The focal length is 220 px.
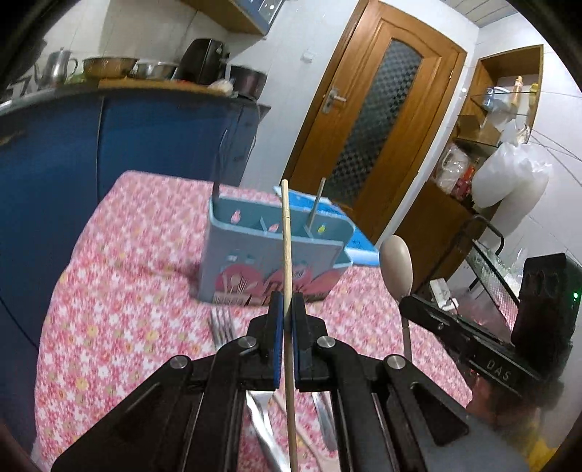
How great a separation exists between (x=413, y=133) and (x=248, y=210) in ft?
4.916

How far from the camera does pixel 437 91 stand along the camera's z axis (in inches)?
40.26

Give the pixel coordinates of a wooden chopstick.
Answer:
[286, 232]

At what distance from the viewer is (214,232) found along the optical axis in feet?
0.640

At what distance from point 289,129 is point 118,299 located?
150.7 cm

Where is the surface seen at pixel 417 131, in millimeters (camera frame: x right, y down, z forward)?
(874, -761, 1216)

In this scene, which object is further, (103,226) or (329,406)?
(103,226)

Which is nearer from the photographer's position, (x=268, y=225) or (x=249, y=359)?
(x=249, y=359)

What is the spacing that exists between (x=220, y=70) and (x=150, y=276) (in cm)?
110.2

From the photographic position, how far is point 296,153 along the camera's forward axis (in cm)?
142.9

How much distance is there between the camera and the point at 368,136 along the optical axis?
129.4cm

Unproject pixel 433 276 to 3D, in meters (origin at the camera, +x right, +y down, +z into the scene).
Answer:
(0.453, 0.107, 0.601)

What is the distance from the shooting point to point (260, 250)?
0.217 metres

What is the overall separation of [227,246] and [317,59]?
155.6 centimetres

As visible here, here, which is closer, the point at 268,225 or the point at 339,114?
the point at 268,225

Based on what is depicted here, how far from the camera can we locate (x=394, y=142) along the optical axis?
1.287 meters

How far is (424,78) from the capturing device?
3.271 feet

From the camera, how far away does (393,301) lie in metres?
0.377
